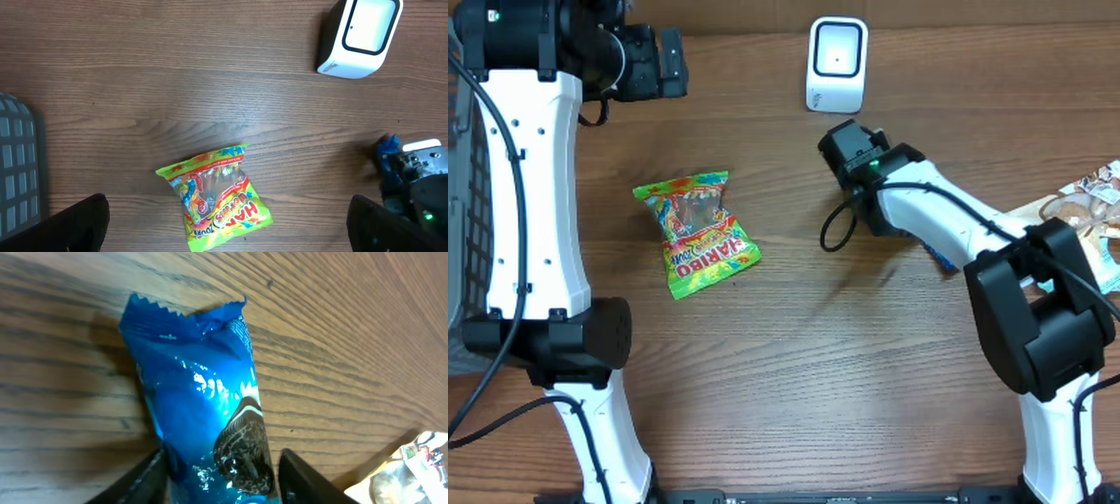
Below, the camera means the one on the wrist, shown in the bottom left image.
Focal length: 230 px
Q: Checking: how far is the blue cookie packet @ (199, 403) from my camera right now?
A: 0.076 metres
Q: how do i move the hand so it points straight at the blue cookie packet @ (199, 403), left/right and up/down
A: 0.007 metres to the left; 0.031 metres up
